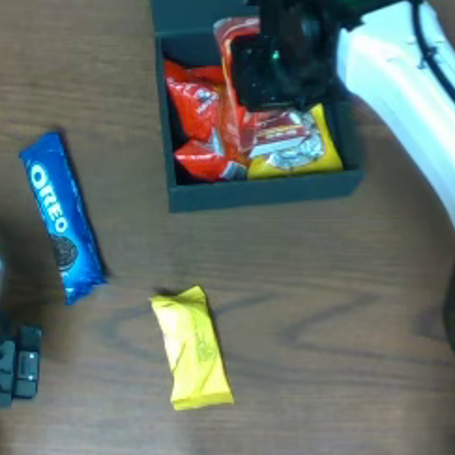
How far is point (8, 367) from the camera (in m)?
0.735
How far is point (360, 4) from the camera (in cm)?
58.7
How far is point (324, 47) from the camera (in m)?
0.617
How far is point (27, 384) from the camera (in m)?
0.761
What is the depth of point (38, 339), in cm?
75.7
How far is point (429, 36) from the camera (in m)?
0.565
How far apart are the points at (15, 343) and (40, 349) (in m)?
0.035
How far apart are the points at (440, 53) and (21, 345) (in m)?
0.431
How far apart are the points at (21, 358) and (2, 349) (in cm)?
3.0
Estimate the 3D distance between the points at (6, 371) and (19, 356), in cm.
2.2
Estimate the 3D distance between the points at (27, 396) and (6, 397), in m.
0.026
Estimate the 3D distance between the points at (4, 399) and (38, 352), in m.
0.049
